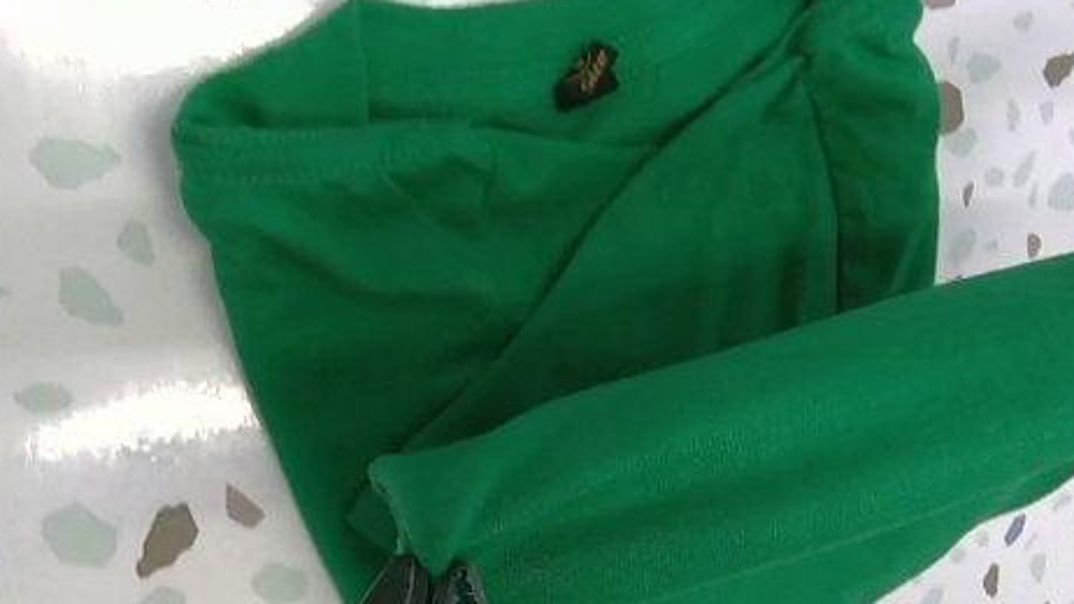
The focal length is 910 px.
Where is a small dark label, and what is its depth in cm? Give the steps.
Location: (589, 80)
Edge pixels: (568, 109), (615, 49)
Span in pixels = √((615 − 568)² + (109 − 49)²) = 76 px
Real span ≈ 2.0 cm
Distance from the camera = focal length × real span / span in pixels = 910 × 2.0 / 76 = 23.9 cm
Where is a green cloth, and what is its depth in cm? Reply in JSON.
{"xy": [449, 296], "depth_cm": 23.5}
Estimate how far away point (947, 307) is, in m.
0.17
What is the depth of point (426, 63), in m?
0.21
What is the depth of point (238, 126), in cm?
19.3
